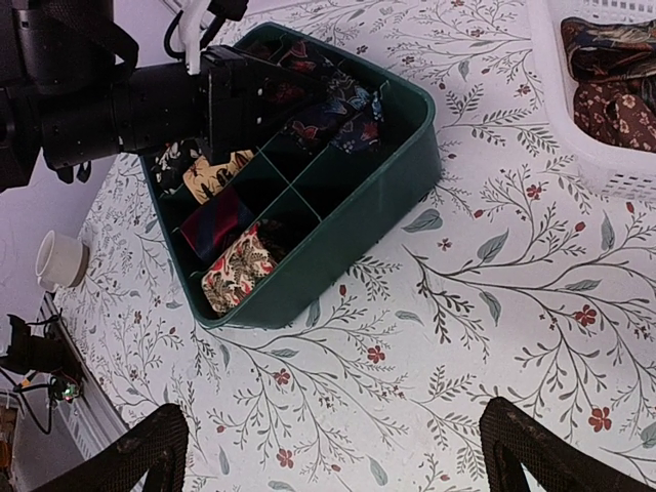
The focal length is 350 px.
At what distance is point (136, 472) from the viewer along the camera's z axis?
62mm

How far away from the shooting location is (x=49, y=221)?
59.3 centimetres

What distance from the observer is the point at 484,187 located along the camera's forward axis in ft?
0.881

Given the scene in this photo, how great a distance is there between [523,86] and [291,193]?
246mm

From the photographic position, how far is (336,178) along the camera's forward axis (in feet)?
0.936

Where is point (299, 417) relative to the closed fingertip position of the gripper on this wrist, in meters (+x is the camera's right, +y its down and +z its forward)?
(-0.026, 0.094, 0.176)

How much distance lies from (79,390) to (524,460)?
0.600 m

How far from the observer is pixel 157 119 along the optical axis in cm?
19.2

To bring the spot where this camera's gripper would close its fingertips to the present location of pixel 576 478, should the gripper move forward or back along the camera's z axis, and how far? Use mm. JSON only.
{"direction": "back", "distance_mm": 46}

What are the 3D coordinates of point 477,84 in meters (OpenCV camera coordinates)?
(0.148, -0.159, 0.304)

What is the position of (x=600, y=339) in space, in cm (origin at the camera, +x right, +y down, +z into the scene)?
(19.0, 6.7, 18.8)

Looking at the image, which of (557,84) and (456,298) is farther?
(456,298)

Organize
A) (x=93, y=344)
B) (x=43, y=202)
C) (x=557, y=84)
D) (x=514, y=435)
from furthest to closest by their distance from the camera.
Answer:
(x=43, y=202) → (x=93, y=344) → (x=557, y=84) → (x=514, y=435)

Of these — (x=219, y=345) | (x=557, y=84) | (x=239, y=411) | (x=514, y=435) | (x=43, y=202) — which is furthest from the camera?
(x=43, y=202)

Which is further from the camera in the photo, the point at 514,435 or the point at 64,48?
the point at 64,48

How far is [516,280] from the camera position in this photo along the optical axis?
0.233m

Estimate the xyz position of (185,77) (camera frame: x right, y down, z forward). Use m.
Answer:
(-0.092, -0.106, 0.193)

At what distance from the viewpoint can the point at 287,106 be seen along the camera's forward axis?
24.3 centimetres

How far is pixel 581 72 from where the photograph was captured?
231mm

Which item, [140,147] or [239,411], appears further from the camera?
[239,411]

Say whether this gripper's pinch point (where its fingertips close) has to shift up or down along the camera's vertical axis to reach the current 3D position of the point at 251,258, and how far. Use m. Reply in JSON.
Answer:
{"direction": "up", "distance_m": 0.042}

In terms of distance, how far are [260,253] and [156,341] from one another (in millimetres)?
244

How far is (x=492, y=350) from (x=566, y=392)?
65mm

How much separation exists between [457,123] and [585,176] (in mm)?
134

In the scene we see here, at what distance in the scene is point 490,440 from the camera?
85 millimetres

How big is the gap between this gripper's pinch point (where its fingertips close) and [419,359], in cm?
16.9
